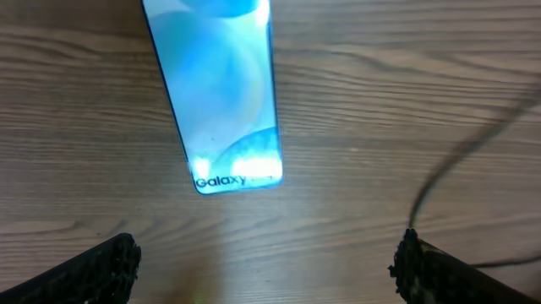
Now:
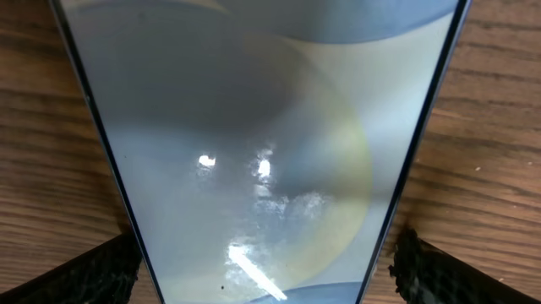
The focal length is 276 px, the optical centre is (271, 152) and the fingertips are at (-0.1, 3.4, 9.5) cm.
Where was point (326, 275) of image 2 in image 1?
[258, 125]
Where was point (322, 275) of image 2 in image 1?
[256, 125]
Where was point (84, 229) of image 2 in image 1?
[146, 119]
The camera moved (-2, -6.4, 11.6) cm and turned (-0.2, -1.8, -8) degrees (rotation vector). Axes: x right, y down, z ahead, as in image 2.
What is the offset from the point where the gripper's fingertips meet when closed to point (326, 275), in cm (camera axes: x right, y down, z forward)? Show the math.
Same point in image 1: (258, 125)
Lens distortion: small
Without the rotation = (258, 125) rotated by (0.2, 1.8, 8) degrees = (271, 123)
Shift in y = 123 - 275 = -152 px
Pixels from centre = 123 - 152 = -29 px
Depth = (focal length * move down - pixels from centre * move ahead) / shift = (276 * (-6.4) - (-29) * 11.6) / (-152) = (-1766.4 - (-336.4)) / (-152) = -1430 / (-152) = 9.4 cm
Right of the camera = (x - centre x) * depth / focal length = (326 - 271) * 9.4 / 276 = 1.9 cm
Down from the camera = (y - centre y) * depth / focal length = (275 - 152) * 9.4 / 276 = 4.2 cm
Offset = (right, down, depth) - fingertips = (1.9, 4.2, 9.4) - (-0.1, 3.4, 9.5) = (2.0, 0.8, -0.1) cm
Is that point where the fingertips would close? maybe
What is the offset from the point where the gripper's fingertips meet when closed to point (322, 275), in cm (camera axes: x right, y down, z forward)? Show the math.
Same point in image 1: (256, 125)
Lens distortion: small
Without the rotation = (256, 125) rotated by (0.2, 1.8, 8) degrees = (269, 123)
Shift in y = 123 - 275 = -152 px
Pixels from centre = 123 - 152 = -29 px
Depth = (focal length * move down - pixels from centre * move ahead) / shift = (276 * (-6.4) - (-29) * 11.6) / (-152) = (-1766.4 - (-336.4)) / (-152) = -1430 / (-152) = 9.4 cm
Right of the camera = (x - centre x) * depth / focal length = (322 - 271) * 9.4 / 276 = 1.7 cm
Down from the camera = (y - centre y) * depth / focal length = (275 - 152) * 9.4 / 276 = 4.2 cm
Offset = (right, down, depth) - fingertips = (1.7, 4.2, 9.4) - (-0.1, 3.4, 9.5) = (1.8, 0.8, -0.1) cm
Is that point where the fingertips would close? yes
